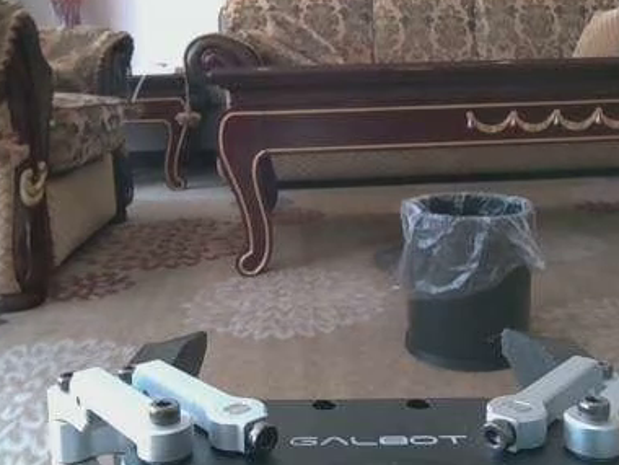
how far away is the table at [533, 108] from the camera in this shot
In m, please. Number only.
1.55

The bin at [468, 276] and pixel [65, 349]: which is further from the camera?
pixel [65, 349]

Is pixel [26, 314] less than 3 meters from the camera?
yes

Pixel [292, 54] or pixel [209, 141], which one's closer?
pixel [292, 54]

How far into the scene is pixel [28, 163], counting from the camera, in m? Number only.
1.39

